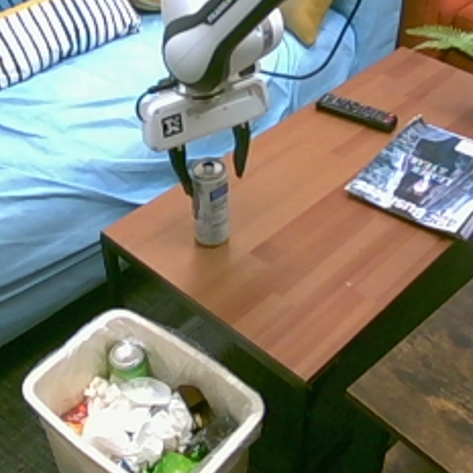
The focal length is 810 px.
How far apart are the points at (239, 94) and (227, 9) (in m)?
0.277
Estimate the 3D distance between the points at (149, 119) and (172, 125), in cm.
3.7
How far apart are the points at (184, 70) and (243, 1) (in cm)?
12.6
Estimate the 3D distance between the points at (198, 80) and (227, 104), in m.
0.200
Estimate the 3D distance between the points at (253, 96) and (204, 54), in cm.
24.8
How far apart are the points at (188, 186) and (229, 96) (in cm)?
15.1
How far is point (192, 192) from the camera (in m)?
1.233
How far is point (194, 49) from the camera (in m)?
0.981
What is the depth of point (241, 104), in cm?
121.1
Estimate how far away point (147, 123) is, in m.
1.145
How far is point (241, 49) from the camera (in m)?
1.015
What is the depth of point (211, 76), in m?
0.994
